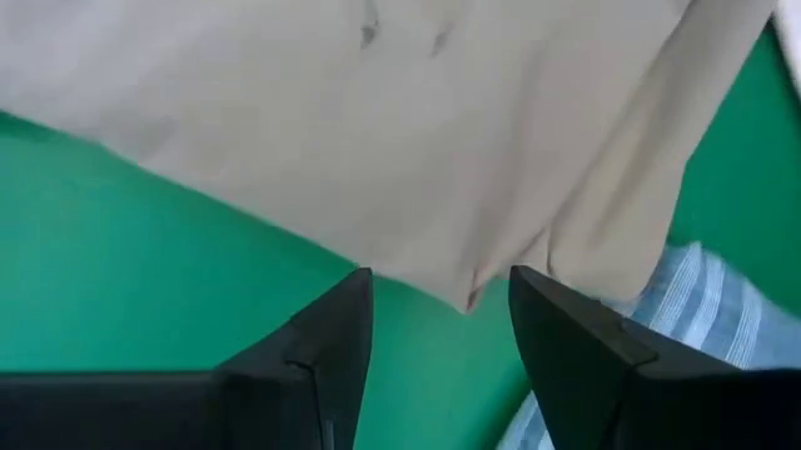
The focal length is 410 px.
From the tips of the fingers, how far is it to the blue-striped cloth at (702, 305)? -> Approx. 139 millimeters.
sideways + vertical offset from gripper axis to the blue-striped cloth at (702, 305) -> Right by 122 millimeters, down by 38 millimeters.
